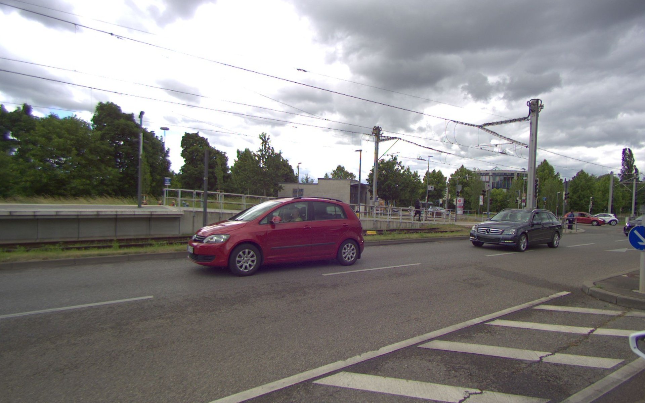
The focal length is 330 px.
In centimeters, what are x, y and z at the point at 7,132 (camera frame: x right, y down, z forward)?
(-2891, -627, 3008)

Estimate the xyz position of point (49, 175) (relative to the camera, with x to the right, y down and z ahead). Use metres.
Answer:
(-23.64, -2.34, 28.43)

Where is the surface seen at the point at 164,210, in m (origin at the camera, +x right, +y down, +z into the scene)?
(-6.68, 0.25, 13.72)

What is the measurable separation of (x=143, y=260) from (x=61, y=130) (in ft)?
95.2

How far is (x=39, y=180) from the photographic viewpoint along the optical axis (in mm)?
27857

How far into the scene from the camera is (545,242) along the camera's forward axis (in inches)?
544

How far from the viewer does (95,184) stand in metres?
34.2

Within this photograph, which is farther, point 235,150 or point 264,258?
point 235,150

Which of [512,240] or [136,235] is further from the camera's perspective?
[136,235]

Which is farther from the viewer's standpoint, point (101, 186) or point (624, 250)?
point (101, 186)

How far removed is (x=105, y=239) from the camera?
12003mm

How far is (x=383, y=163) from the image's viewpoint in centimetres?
4092

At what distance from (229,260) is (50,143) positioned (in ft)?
99.0

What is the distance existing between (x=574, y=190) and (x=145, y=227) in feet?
298

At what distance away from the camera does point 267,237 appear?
676 cm

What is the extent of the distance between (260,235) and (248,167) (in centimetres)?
2834

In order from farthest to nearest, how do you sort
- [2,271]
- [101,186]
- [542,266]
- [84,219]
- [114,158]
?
1. [114,158]
2. [101,186]
3. [84,219]
4. [542,266]
5. [2,271]

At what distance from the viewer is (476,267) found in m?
7.89

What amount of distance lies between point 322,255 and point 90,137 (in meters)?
31.7

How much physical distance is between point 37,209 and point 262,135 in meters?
23.8

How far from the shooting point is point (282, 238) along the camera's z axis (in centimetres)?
691

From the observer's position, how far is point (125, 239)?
1246 cm

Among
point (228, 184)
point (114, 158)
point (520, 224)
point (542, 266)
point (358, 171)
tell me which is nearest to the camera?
point (542, 266)
